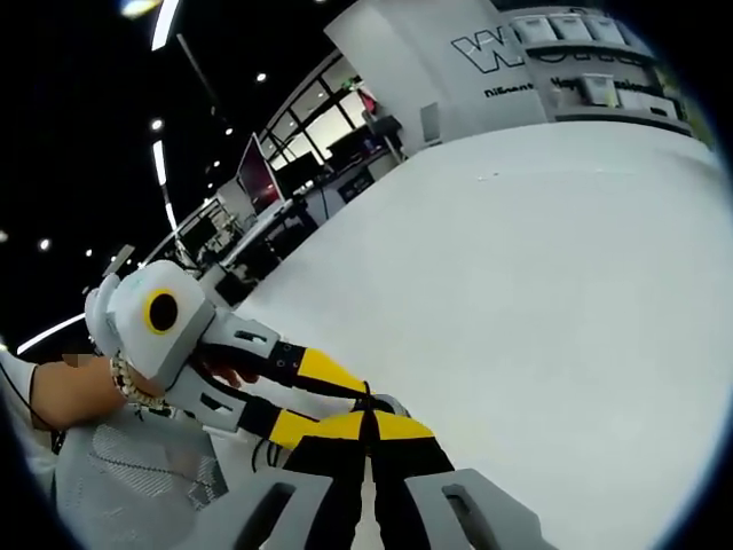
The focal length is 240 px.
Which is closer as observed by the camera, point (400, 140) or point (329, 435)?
point (329, 435)

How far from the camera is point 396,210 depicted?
45.9 centimetres

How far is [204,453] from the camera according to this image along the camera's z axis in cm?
19.7

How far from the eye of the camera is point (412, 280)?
0.258 metres

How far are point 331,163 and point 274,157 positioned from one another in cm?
237.8

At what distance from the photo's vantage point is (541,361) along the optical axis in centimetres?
12.1

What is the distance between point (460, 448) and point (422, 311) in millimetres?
128

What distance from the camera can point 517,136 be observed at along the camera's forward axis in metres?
0.525

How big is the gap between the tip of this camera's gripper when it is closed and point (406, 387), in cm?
4.5

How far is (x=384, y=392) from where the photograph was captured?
170 mm

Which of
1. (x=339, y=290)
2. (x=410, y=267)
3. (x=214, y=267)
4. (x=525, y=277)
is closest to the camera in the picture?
(x=525, y=277)

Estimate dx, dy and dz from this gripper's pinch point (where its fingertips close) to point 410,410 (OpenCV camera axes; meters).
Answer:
(0.024, 0.017, 0.022)

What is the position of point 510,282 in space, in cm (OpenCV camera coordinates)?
(12.1, -0.9, 18.3)

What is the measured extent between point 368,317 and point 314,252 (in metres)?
0.318

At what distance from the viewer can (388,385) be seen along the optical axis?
6.81 inches

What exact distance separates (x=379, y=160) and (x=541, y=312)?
2431mm

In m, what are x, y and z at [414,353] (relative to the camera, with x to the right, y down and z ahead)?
(0.035, 0.047, 0.184)

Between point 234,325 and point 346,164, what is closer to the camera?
point 234,325

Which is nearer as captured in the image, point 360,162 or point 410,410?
point 410,410

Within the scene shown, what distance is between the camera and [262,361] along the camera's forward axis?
0.461 ft

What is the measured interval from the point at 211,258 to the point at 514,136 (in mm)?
4049

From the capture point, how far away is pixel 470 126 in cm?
154.4

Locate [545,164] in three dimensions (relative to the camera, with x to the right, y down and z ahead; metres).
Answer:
(0.322, -0.235, 0.310)

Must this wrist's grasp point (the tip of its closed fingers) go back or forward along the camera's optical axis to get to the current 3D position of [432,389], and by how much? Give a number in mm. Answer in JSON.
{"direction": "forward", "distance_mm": 27}

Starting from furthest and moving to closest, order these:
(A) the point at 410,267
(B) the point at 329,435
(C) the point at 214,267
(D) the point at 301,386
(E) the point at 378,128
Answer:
(C) the point at 214,267 → (E) the point at 378,128 → (A) the point at 410,267 → (D) the point at 301,386 → (B) the point at 329,435

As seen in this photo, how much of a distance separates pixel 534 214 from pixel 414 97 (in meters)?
2.302

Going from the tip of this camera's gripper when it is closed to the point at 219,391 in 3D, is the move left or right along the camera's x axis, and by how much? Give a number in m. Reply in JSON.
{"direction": "left", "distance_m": 0.096}
